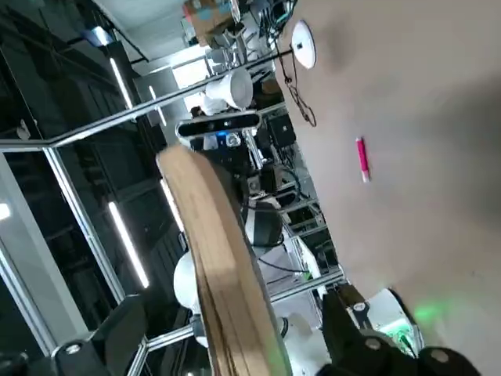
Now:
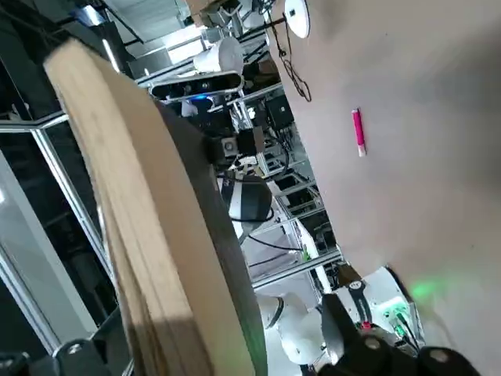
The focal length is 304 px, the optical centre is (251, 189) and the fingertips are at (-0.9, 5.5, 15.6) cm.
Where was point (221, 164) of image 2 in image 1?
[245, 199]
